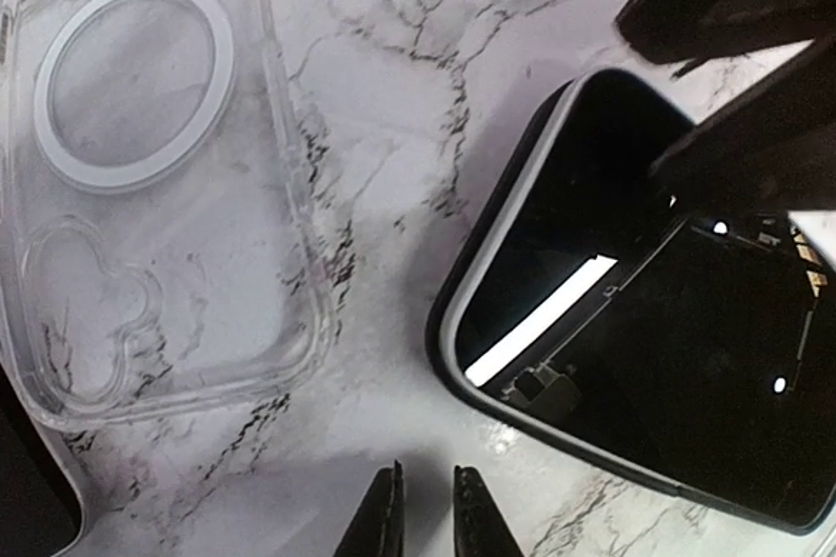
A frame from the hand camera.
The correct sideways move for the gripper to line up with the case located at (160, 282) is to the left.
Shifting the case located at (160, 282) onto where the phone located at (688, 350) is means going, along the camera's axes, 11.5 cm right, 1.5 cm down and 0.1 cm forward.
